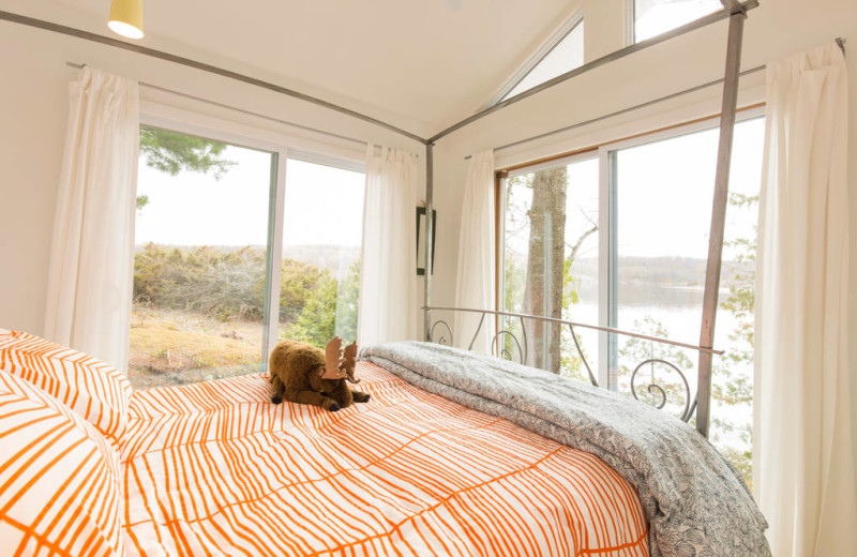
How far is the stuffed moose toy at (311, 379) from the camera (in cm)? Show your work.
Edge pixels: (270, 396), (370, 396)
True size ≈ 35.0 cm
Size in the image = 370 - 270 = 100 px
Focal length ≈ 400 px
Distance from the camera = focal length * true size / size in the image = 400 * 35.0 / 100 = 140.0 cm
